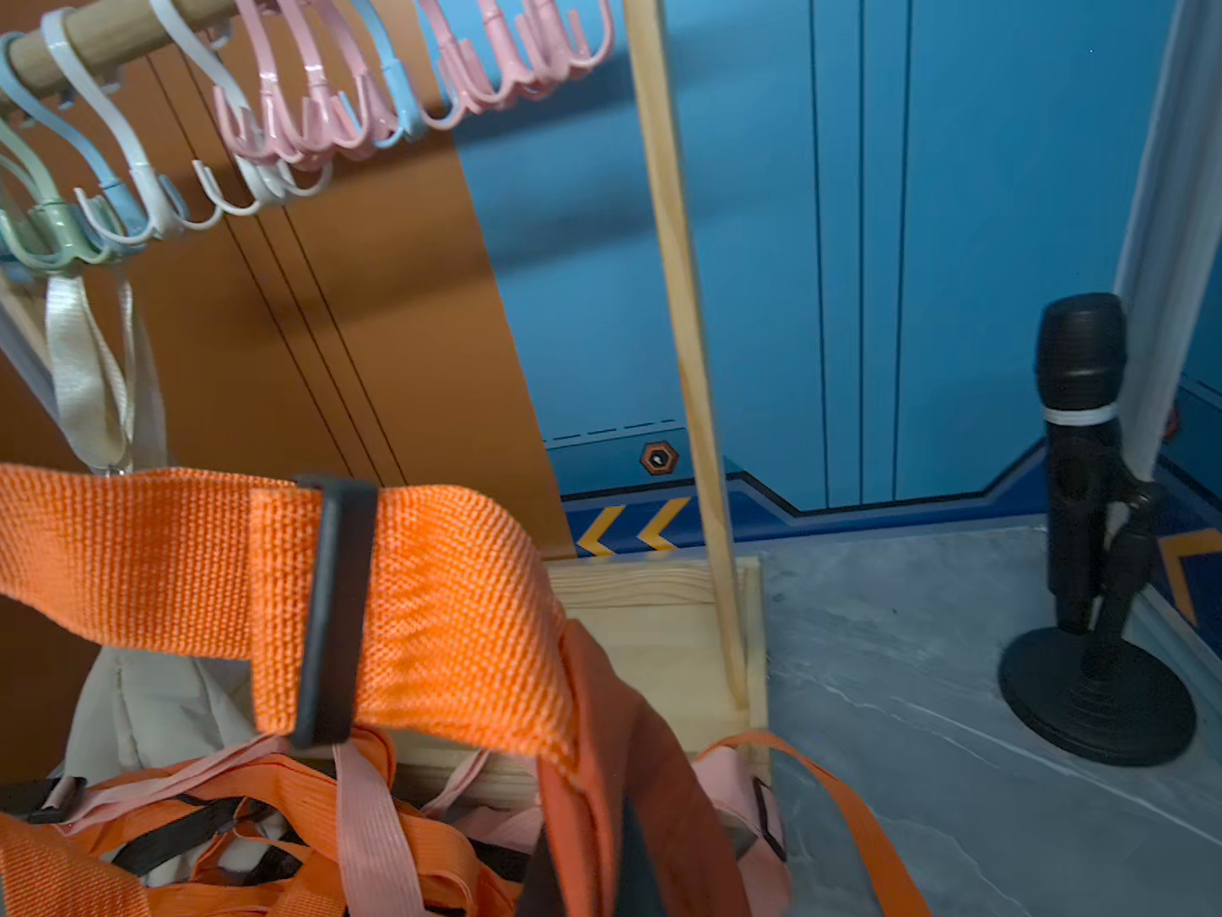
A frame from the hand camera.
Operator: At what distance from the camera does the microphone located at (x=1083, y=322) appear? Answer in cm. Leave out the unit.
Robot: 33.8
Operator: Before I go further, how long is the microphone located at (x=1083, y=322)? Answer in cm. Leave out the unit.
Robot: 23.0
